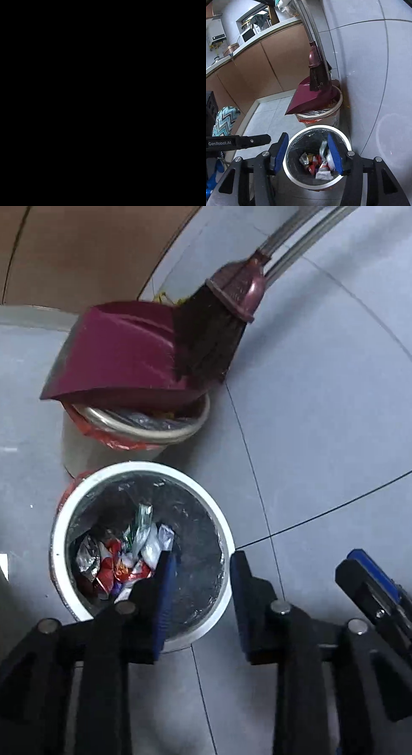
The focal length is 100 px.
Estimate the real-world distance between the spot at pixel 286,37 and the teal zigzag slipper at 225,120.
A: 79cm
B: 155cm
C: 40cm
A
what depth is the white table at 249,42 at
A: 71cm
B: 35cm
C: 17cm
A
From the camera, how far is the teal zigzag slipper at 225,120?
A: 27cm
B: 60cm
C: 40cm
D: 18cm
A
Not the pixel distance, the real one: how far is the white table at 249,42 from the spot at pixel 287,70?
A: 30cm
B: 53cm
B
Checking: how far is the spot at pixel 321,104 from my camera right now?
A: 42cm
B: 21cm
A
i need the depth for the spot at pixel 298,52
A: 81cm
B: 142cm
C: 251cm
A
